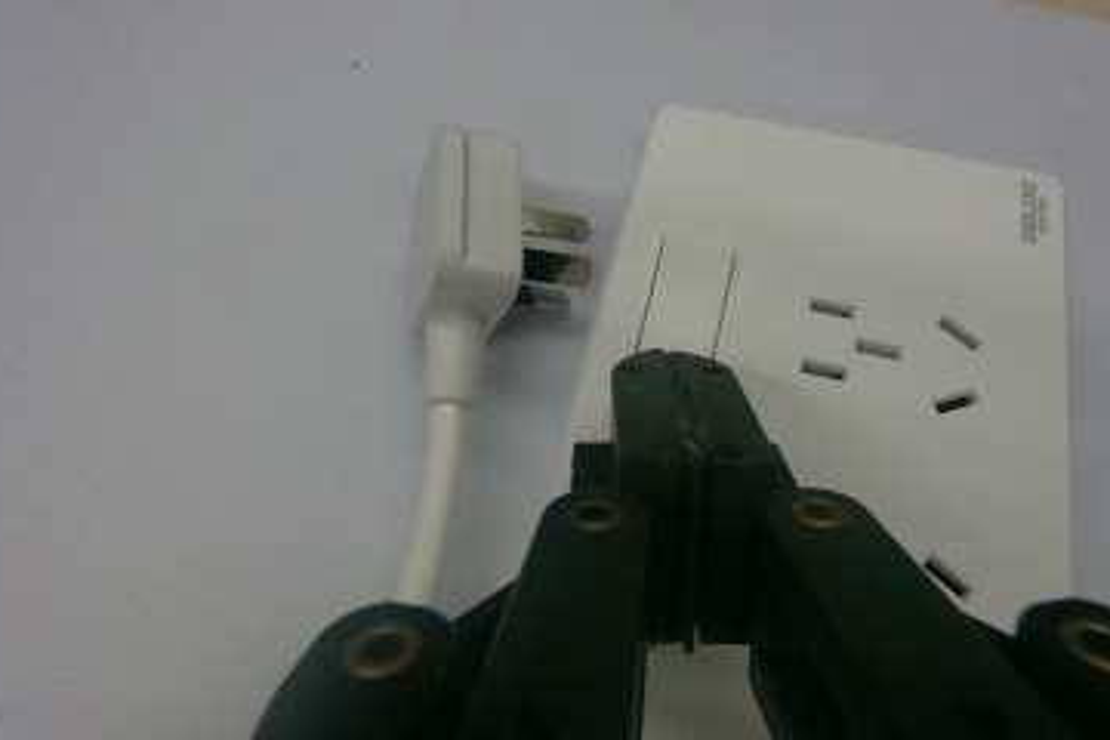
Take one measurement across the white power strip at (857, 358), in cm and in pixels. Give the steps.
Physical size ~ 8.5 cm
Edges: (606, 293), (1066, 413)
Apparent size = sqrt((1066 - 606)**2 + (413 - 293)**2) = 475 px
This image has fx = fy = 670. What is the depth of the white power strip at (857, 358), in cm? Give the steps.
Distance = focal length * physical size / apparent size = 670 * 8.5 / 475 = 12.0 cm
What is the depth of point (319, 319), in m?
0.154
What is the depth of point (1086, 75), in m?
0.181
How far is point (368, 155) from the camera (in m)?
0.173
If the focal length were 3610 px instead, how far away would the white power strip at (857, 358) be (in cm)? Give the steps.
Distance = focal length * physical size / apparent size = 3610 * 8.5 / 475 = 64.6 cm
